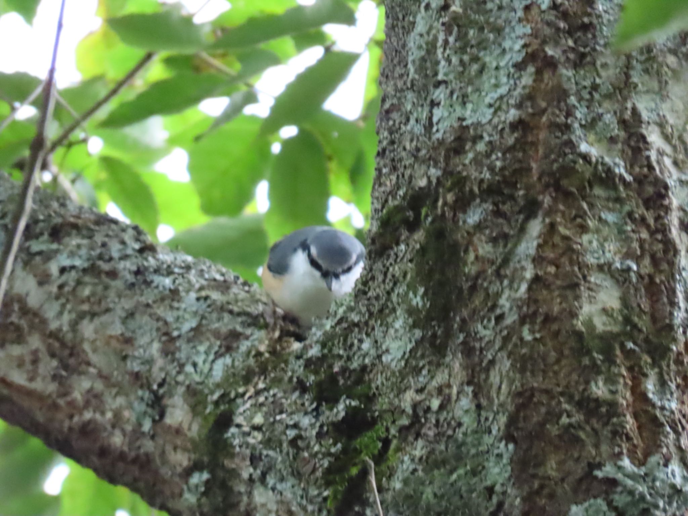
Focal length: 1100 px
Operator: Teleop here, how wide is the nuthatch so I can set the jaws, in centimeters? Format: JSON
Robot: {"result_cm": 6.1}
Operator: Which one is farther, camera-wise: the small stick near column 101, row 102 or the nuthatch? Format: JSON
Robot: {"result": "nuthatch"}
